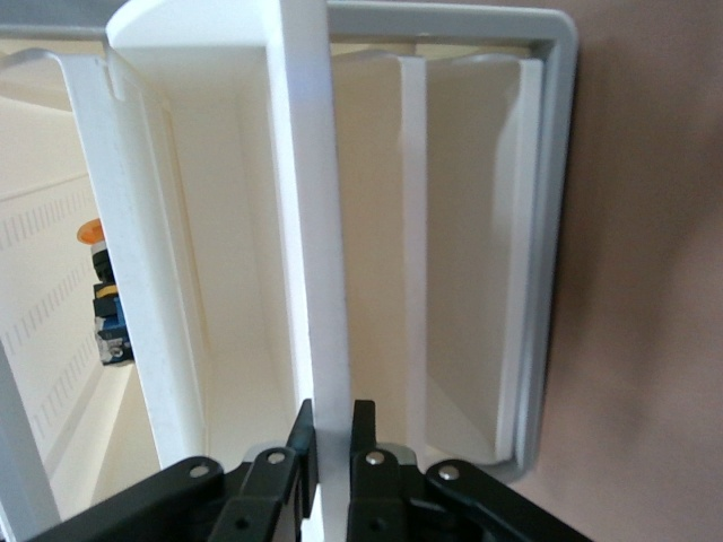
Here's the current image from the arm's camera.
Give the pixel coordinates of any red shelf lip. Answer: I can't spot any red shelf lip.
Is it the case that the surface at (x=51, y=38) is closer to the camera than the surface at (x=644, y=504)? True or false? Answer: true
